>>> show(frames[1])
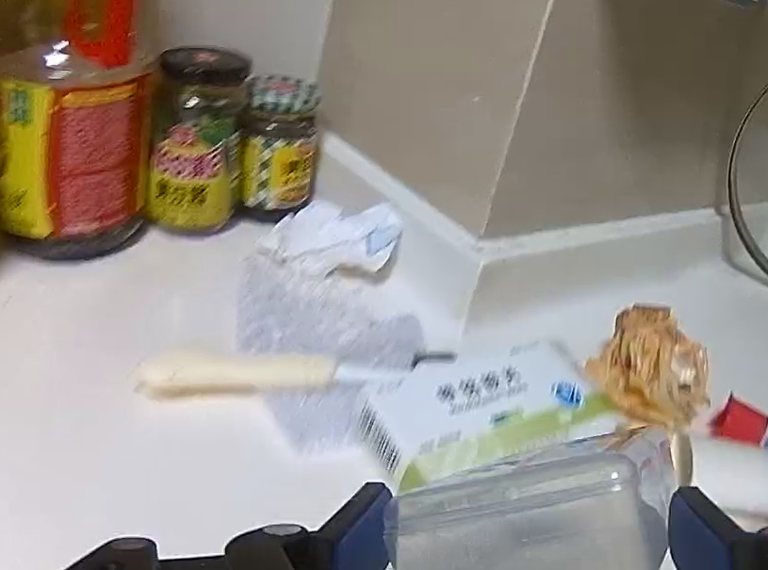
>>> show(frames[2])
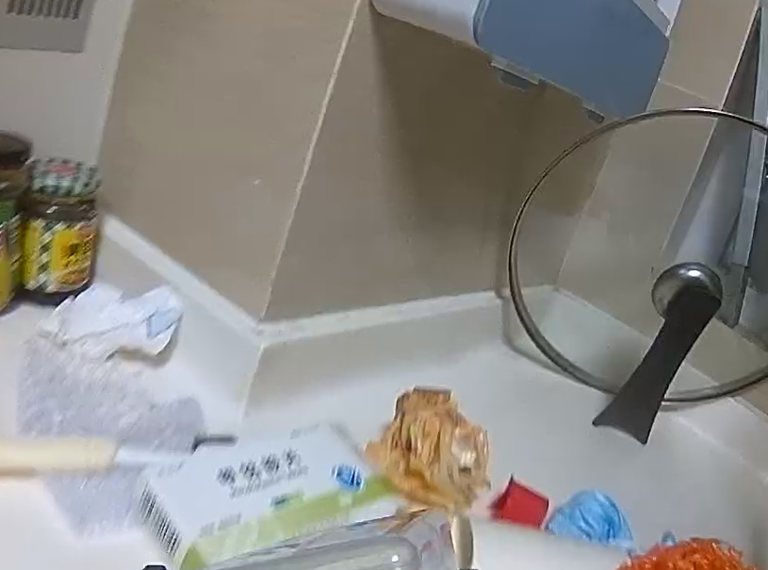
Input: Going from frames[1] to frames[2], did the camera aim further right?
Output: yes
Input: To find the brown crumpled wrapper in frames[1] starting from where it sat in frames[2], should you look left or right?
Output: right
